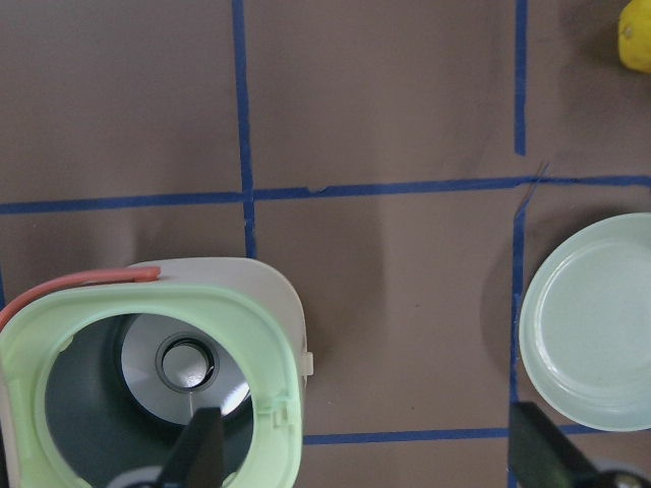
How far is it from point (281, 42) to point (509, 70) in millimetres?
200

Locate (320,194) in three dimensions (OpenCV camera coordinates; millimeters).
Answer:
(-6, -45, 429)

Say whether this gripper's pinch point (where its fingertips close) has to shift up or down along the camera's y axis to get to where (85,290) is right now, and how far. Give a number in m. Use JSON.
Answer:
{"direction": "up", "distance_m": 0.031}

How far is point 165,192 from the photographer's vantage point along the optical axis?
43.0 cm

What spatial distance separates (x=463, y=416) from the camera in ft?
1.49

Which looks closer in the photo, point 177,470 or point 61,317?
point 177,470

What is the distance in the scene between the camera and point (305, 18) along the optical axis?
16.05 inches

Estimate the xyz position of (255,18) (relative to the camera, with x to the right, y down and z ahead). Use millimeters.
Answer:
(-62, -195, 408)

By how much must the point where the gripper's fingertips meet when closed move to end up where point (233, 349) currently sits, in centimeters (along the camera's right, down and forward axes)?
(-6.6, 0.3, 11.4)

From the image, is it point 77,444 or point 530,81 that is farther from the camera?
point 530,81

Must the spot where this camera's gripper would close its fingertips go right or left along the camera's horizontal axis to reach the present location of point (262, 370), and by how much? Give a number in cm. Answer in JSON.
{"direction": "left", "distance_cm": 4.9}

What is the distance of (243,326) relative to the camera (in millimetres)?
273

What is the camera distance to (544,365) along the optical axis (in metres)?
0.44

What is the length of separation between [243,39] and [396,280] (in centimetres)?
25.3

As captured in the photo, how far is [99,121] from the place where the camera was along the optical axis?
42.2 centimetres

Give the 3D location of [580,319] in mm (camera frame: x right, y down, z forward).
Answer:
(232, 69, 433)

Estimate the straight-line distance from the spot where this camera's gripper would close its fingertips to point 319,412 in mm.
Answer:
315

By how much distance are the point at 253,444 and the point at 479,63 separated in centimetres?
35.2

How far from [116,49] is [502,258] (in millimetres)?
392

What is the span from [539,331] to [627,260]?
10.0 centimetres

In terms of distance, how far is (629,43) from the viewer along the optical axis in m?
0.38

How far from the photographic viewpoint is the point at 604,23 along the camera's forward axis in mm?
404

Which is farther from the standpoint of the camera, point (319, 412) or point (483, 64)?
point (319, 412)

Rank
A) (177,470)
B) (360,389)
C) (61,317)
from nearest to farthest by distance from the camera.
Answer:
(177,470), (61,317), (360,389)

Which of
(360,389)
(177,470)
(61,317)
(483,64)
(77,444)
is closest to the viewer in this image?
(177,470)

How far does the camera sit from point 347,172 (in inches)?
16.75

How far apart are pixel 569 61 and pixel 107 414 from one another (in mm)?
478
